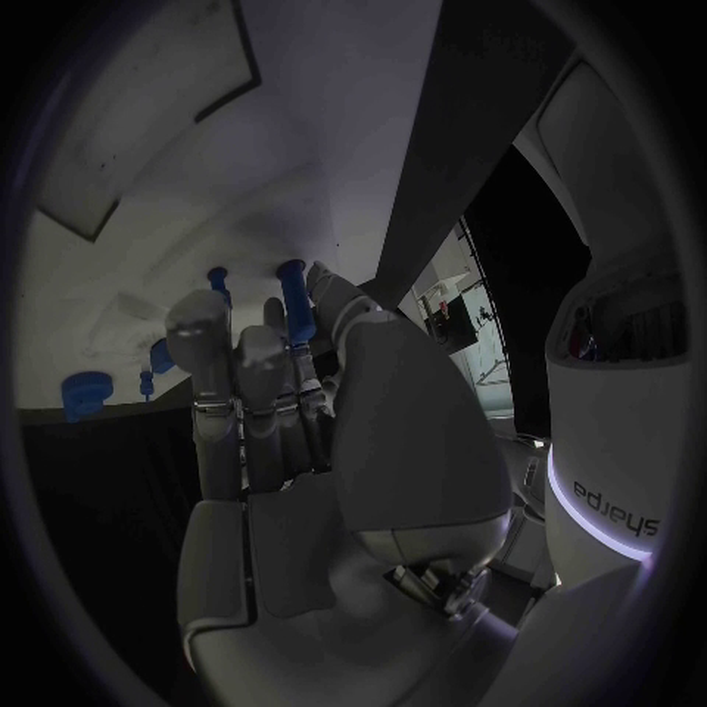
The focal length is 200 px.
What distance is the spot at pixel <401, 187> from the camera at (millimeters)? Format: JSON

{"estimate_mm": 112}

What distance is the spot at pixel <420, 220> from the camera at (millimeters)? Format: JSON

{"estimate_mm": 161}

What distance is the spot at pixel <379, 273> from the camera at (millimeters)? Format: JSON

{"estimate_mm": 239}

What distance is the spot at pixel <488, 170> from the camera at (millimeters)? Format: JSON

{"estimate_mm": 117}

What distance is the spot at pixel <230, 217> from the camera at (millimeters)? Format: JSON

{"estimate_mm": 72}

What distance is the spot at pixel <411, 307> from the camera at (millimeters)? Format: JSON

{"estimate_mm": 1608}

